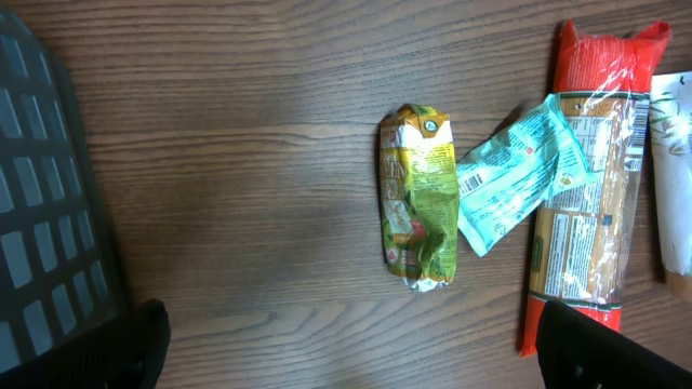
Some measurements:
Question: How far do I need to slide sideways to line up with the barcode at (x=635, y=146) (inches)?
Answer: Approximately 9.5 in to the right.

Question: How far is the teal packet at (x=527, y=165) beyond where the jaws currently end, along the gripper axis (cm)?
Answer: Looks like 20.2 cm.

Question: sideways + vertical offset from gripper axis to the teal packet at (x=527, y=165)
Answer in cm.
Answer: To line the gripper up with the teal packet at (x=527, y=165) in its own frame, it should move 14.9 cm to the right and 3.4 cm down.

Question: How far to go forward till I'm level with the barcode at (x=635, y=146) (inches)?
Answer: 8.3 in or so.

